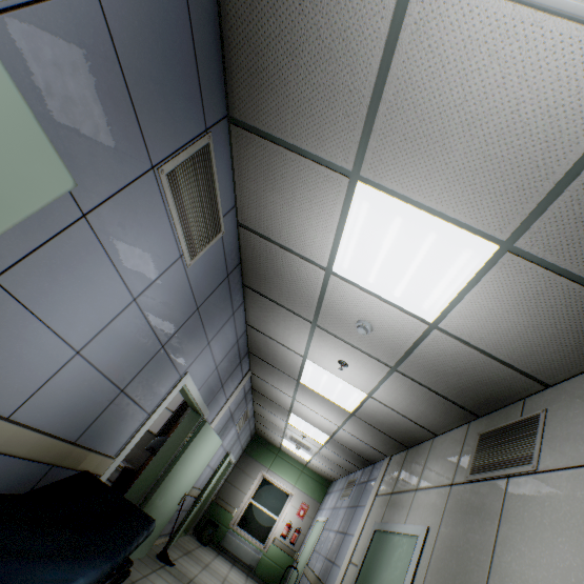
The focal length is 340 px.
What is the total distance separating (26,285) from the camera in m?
1.71

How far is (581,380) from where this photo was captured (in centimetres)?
225

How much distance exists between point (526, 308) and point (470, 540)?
1845 millimetres

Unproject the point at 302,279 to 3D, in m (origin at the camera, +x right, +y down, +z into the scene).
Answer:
(0.11, -0.12, 3.31)

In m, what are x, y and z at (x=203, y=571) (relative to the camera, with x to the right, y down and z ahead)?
(-1.82, 5.81, 6.86)

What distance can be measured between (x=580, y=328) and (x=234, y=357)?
14.0 feet

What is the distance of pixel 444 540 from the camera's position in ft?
9.23

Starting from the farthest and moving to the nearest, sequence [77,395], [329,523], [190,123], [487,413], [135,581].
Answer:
[329,523] > [135,581] > [487,413] > [77,395] > [190,123]

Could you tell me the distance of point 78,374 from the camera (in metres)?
2.33

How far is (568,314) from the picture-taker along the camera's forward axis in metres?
2.01

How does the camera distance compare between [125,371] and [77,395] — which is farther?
[125,371]

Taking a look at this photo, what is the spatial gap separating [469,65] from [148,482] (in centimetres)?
556

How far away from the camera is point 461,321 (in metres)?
2.54

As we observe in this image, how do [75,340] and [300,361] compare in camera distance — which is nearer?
[75,340]

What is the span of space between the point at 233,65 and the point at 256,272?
1965mm

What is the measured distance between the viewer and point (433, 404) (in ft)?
12.1

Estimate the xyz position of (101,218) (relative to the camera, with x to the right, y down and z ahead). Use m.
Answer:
(-1.03, -0.40, 1.90)

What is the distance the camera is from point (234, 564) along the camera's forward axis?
9498 mm

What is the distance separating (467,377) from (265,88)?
283 cm

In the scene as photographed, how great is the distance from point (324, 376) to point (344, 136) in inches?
137

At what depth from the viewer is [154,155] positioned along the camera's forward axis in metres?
2.01

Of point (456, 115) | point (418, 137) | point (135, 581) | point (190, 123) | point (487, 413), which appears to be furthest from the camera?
point (135, 581)
